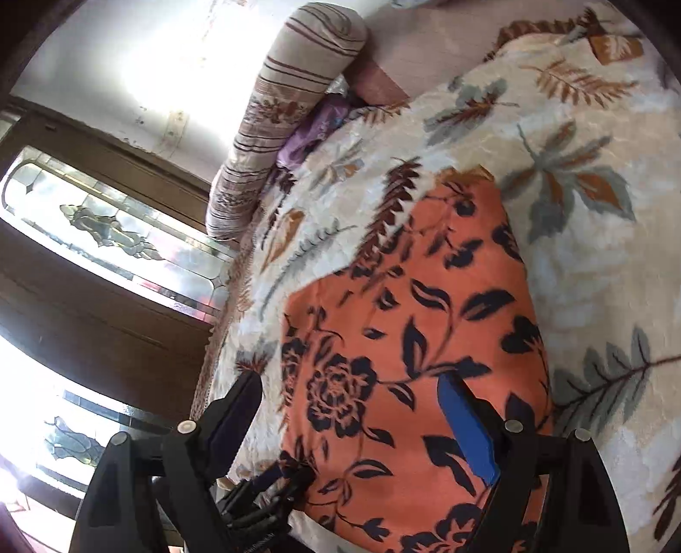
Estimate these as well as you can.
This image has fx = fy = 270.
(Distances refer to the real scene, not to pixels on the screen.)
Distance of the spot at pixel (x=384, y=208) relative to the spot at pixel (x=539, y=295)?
approx 8.8 inches
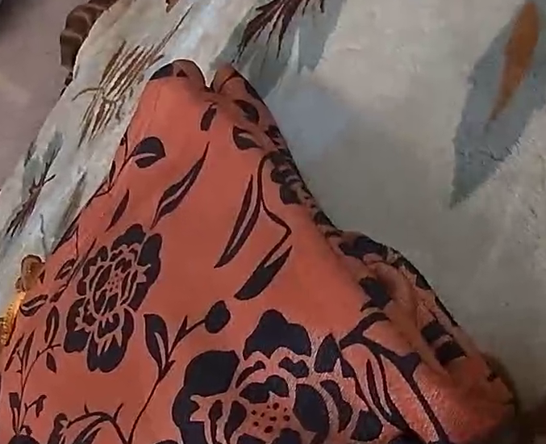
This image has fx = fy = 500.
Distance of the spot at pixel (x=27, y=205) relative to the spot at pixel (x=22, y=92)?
approx 7.7 inches
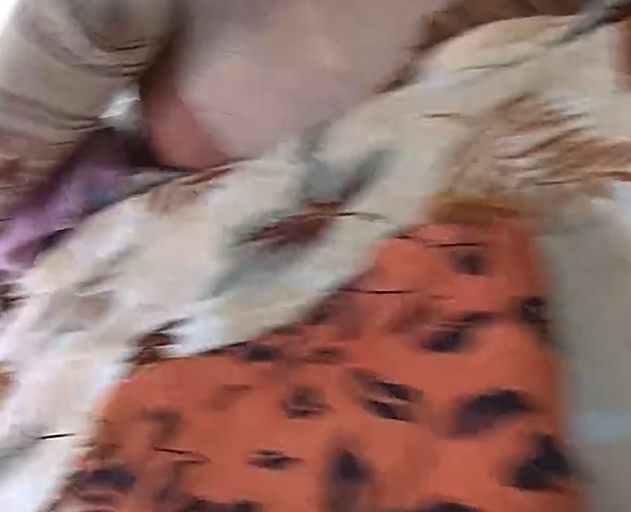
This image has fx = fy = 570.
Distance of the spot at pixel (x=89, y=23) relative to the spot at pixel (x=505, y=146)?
approx 13.3 inches
